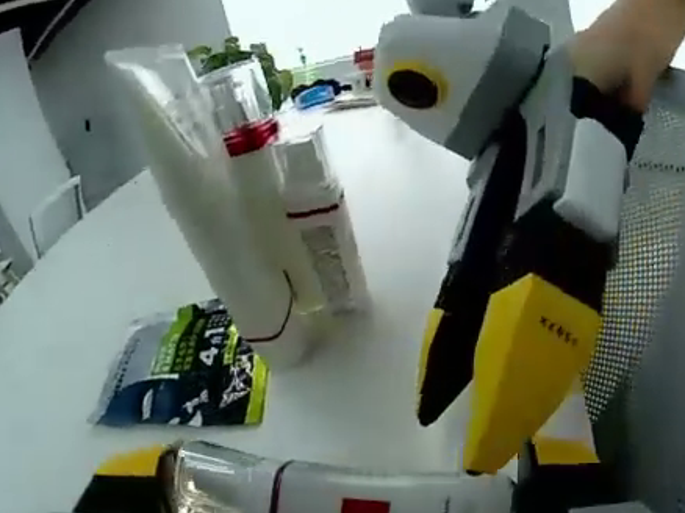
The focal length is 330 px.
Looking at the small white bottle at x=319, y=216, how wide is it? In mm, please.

The small white bottle at x=319, y=216 has a width of 29 mm.

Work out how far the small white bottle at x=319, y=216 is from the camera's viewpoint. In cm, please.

The camera sees the small white bottle at x=319, y=216 at a depth of 16.3 cm.

